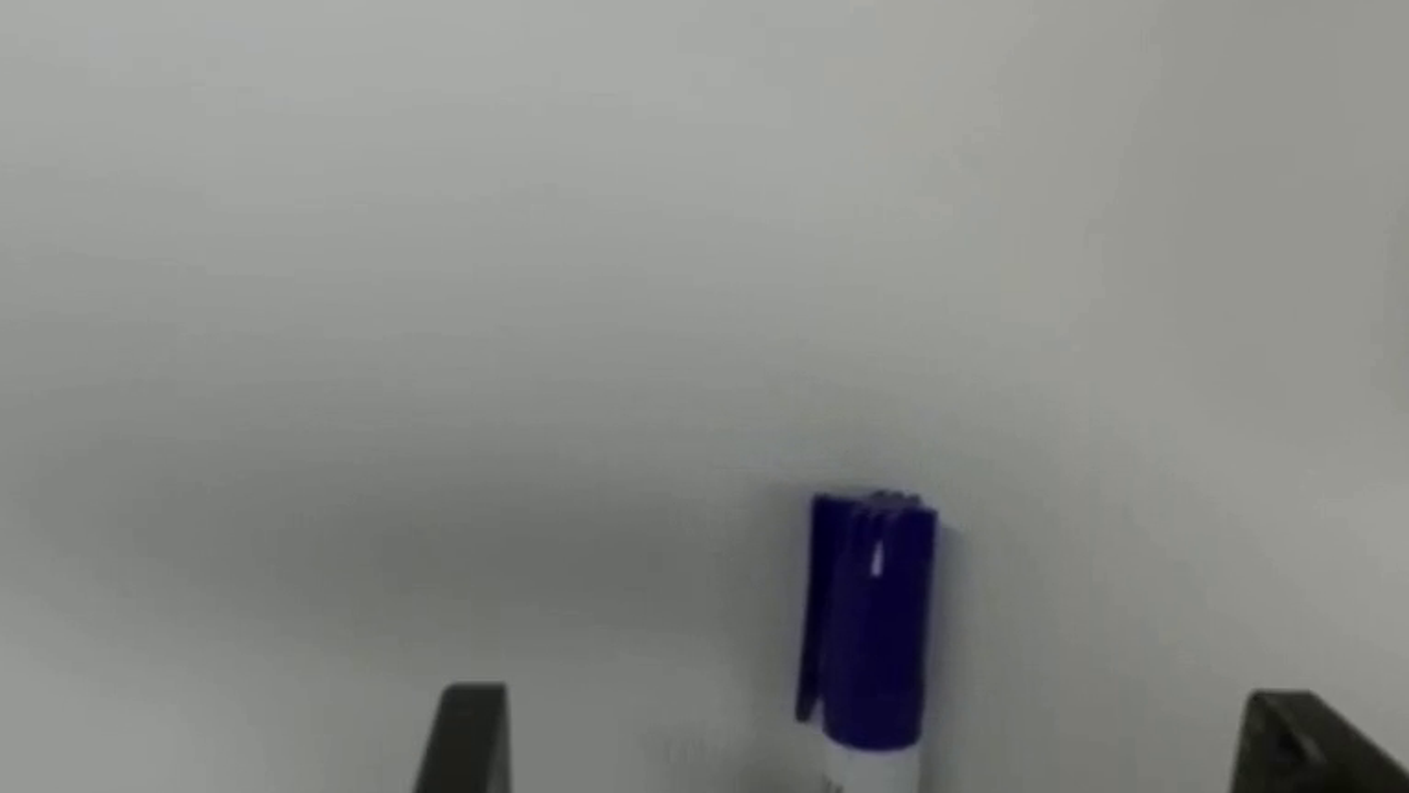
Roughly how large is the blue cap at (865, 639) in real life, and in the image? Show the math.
True span ≈ 3.9 cm
Edge pixels: (857, 747), (876, 494)
Span in the image = √((876 − 857)² + (747 − 494)²) = 254 px
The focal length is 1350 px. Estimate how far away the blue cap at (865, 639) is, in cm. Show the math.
Distance = focal length × true span ÷ span in the image = 1350 × 3.9 ÷ 254 = 20.7 cm
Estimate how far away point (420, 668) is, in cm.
22.1
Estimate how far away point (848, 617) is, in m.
0.200
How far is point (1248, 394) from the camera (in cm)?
19.6
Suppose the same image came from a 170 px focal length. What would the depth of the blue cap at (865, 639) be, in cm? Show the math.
Distance = focal length × true span ÷ span in the image = 170 × 3.9 ÷ 254 = 2.6 cm
